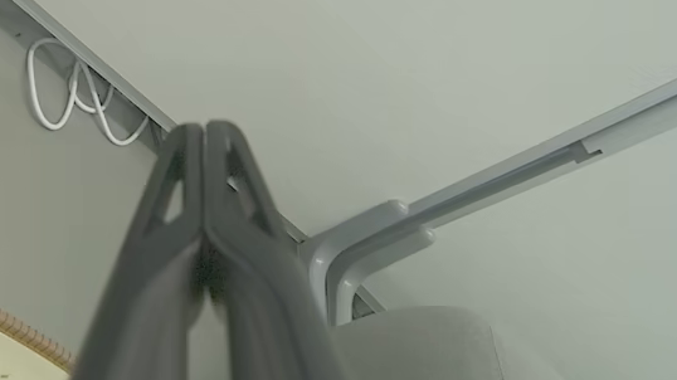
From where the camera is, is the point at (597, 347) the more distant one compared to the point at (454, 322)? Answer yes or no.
yes
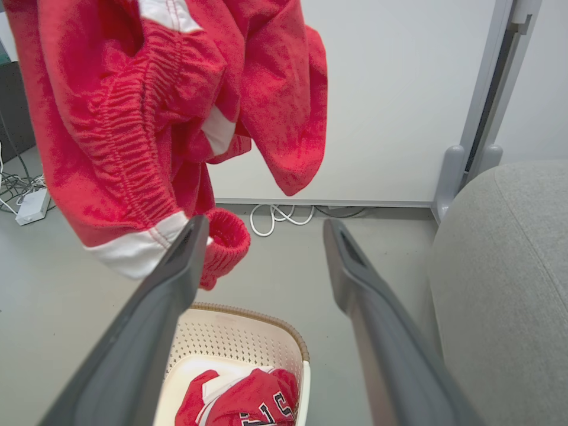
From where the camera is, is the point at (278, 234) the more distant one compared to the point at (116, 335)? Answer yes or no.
yes
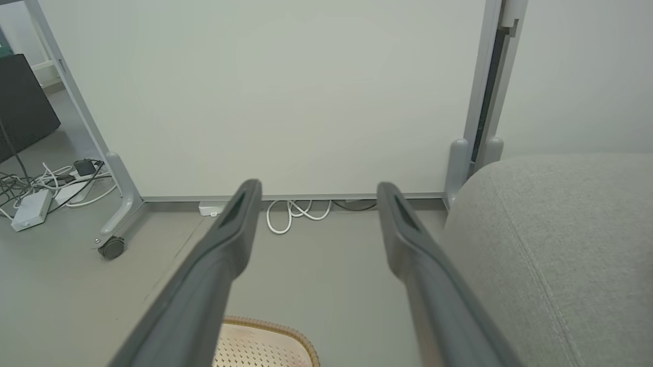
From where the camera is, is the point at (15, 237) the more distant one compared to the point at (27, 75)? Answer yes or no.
no
